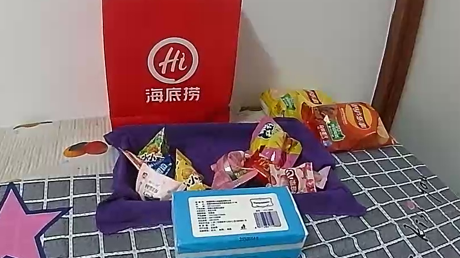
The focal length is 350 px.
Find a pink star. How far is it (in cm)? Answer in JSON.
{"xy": [12, 232], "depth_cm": 42.5}
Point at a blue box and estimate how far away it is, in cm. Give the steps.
Location: (246, 227)
Endpoints: (174, 232), (303, 221)
Apparent size = √((303 − 174)² + (232 − 221)²) = 129 px
True size ≈ 15.7 cm
Depth = focal length × true size / apparent size = 350 × 15.7 / 129 = 42.6 cm
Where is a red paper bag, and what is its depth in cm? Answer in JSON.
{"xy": [170, 40], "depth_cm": 53.4}
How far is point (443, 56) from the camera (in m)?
0.682
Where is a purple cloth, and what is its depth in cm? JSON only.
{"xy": [204, 142], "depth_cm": 63.0}
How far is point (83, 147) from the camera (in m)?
0.607
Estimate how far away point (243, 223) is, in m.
0.409
